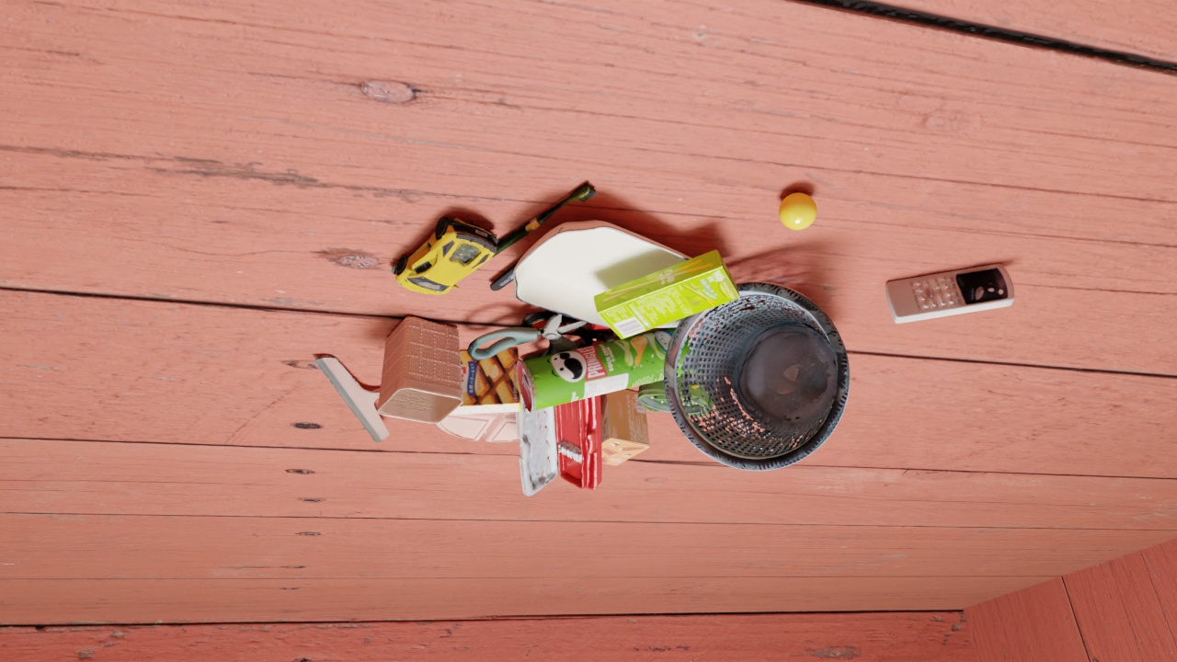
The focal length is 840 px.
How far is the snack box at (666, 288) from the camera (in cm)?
99.8
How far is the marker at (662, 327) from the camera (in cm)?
111.1
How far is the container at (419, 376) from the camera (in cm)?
111.1
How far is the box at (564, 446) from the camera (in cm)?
126.7
